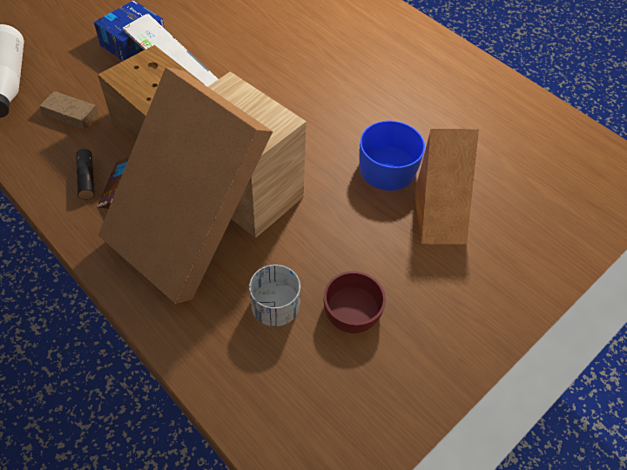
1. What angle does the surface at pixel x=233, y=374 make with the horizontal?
0°
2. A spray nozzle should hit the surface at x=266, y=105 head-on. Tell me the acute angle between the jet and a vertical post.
0°
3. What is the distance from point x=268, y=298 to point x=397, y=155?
25.7 cm
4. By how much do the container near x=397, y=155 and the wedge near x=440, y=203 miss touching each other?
1.0 cm
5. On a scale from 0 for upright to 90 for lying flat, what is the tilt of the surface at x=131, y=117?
0°
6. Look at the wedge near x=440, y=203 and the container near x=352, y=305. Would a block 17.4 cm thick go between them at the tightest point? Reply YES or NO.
NO
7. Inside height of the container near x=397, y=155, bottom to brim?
4.0 cm
